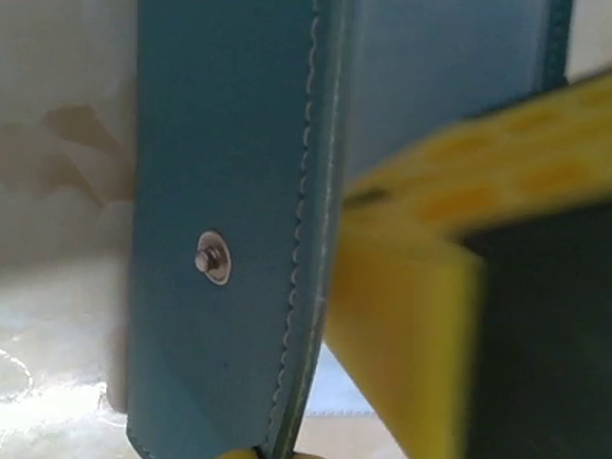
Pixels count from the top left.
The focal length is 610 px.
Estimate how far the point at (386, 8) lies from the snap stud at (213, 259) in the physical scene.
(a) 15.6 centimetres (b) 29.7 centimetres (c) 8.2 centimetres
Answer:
(c) 8.2 centimetres
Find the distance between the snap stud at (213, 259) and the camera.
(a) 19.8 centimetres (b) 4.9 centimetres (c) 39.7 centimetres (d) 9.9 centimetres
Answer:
(d) 9.9 centimetres
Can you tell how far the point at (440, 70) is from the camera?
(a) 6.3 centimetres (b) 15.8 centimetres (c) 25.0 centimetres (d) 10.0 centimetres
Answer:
(b) 15.8 centimetres
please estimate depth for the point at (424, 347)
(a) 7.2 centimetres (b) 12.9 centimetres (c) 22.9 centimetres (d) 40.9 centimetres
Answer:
(a) 7.2 centimetres
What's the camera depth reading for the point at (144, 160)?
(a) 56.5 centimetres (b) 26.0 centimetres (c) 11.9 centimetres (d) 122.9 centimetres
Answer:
(c) 11.9 centimetres
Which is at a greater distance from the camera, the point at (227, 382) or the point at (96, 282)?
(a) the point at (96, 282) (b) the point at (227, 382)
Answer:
(a) the point at (96, 282)
